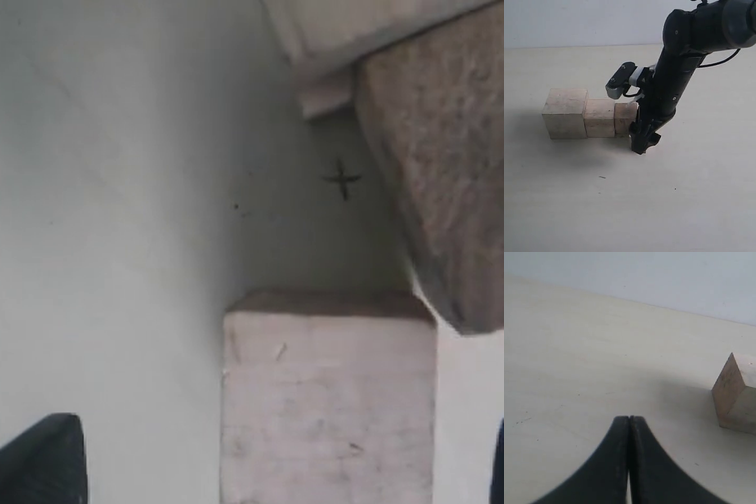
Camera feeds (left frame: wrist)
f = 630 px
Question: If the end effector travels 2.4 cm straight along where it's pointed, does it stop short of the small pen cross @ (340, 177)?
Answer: yes

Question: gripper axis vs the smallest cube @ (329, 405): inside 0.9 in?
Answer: yes

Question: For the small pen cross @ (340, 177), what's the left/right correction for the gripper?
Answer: For the fingers to line up with the small pen cross @ (340, 177), the hand should shift 0.5 in right.

